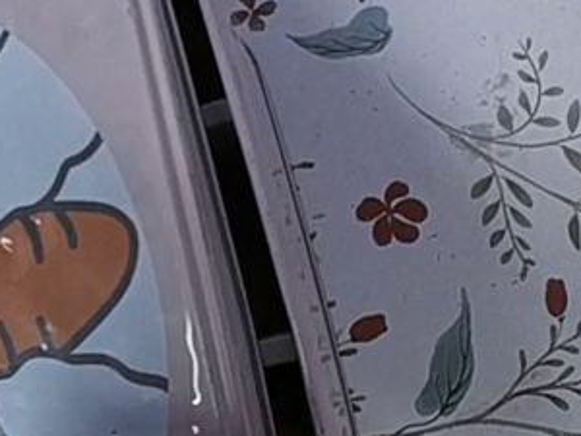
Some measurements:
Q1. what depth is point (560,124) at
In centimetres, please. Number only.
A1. 16.5

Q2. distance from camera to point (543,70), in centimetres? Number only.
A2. 16.7

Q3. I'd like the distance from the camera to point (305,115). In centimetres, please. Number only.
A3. 17.4

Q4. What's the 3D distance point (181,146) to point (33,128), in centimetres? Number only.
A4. 2.8

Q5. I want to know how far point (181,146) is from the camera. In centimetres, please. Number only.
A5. 11.1

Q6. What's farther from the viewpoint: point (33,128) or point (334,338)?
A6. point (334,338)

